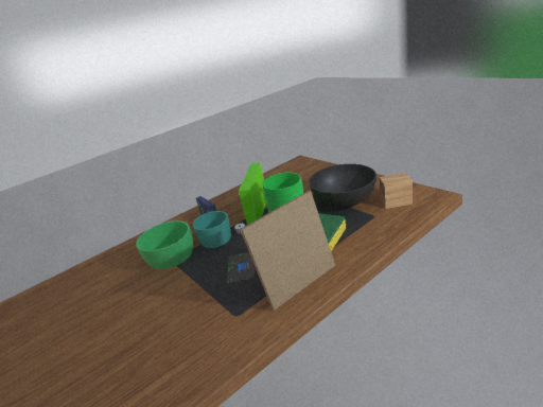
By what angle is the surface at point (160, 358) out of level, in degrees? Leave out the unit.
0
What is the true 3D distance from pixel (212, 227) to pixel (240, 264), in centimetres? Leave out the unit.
16.4
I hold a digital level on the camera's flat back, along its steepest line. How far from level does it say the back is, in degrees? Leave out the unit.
63
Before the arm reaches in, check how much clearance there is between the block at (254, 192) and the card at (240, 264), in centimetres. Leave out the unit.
9.4
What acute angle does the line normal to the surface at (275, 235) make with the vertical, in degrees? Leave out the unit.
76
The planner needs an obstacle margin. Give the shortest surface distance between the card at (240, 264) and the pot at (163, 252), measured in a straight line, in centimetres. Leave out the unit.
9.1
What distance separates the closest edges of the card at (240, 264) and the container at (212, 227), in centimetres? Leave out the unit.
5.2
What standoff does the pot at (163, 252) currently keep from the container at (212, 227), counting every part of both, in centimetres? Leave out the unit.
0.7
